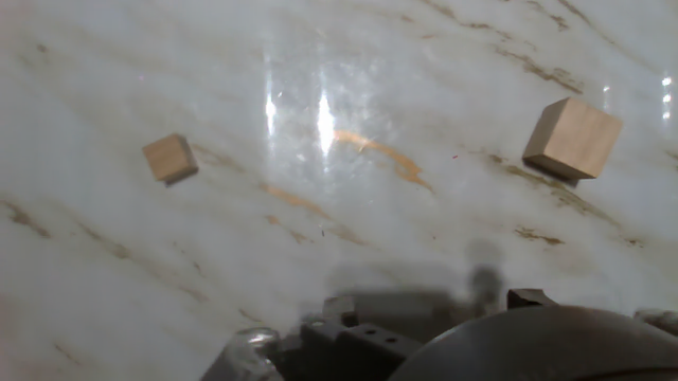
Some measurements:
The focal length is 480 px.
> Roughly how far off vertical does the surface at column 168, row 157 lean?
88°
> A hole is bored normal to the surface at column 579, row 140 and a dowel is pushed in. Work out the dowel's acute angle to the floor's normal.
2°
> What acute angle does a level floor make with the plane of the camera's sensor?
1°
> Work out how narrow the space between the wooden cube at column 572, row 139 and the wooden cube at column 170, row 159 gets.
28 centimeters
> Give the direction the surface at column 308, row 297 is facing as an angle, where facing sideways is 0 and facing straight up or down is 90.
90°
